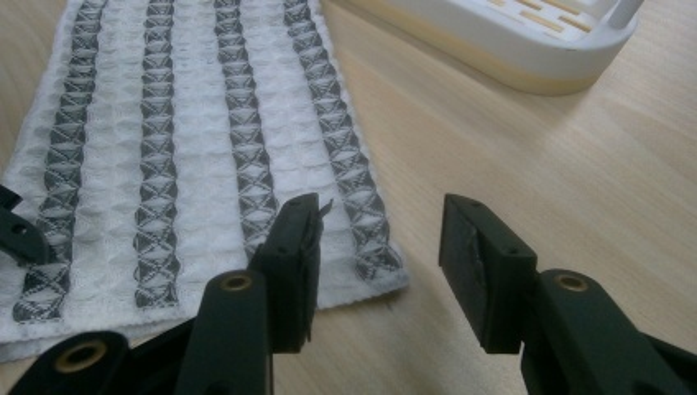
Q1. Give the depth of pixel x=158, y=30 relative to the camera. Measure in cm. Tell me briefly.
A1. About 17.8 centimetres from the camera.

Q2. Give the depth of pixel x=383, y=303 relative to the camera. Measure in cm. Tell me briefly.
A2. About 11.7 centimetres from the camera.

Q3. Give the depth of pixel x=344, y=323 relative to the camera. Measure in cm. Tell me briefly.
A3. About 11.5 centimetres from the camera.

